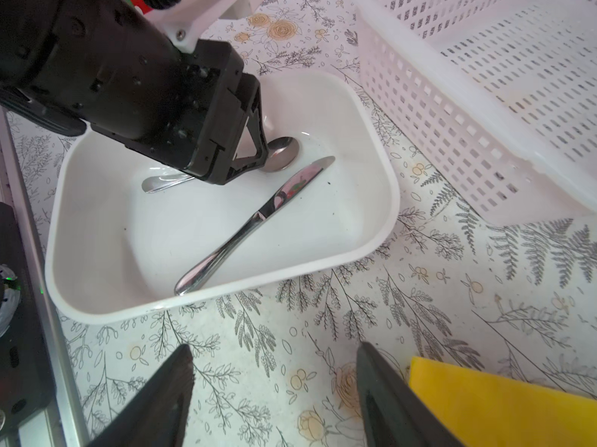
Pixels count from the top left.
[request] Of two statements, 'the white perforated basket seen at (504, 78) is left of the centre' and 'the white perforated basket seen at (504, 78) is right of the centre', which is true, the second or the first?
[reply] the second
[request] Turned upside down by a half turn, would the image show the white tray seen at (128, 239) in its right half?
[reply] yes
